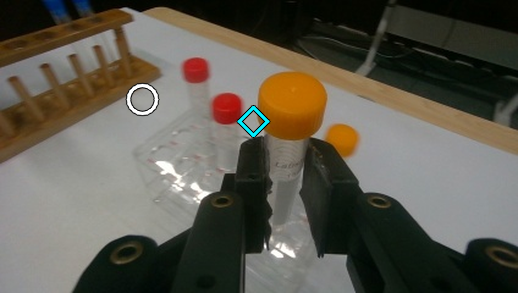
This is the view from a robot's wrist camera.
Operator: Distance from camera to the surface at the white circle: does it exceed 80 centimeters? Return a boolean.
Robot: False
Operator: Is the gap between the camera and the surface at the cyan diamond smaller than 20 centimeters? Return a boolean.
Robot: False
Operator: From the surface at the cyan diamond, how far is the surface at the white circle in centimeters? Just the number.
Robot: 16.0
